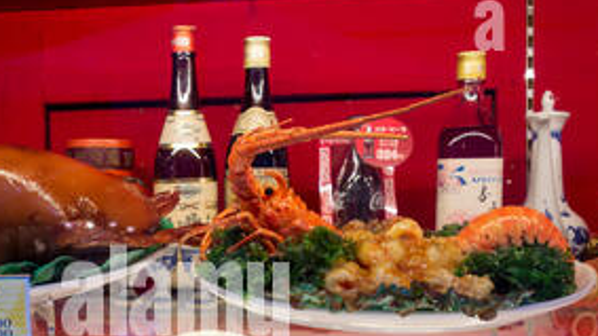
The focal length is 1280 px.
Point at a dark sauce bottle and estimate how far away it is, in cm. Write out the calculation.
Pixel: (187, 142)
Opposite edges: (180, 26), (189, 222)
Apparent size = √((189 − 180)² + (222 − 26)²) = 196 px
True size ≈ 22.5 cm
Distance = focal length × true size / apparent size = 1280 × 22.5 / 196 = 146.9 cm
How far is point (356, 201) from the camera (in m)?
1.466
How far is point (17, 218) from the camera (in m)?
1.202
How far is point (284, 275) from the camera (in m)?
1.212
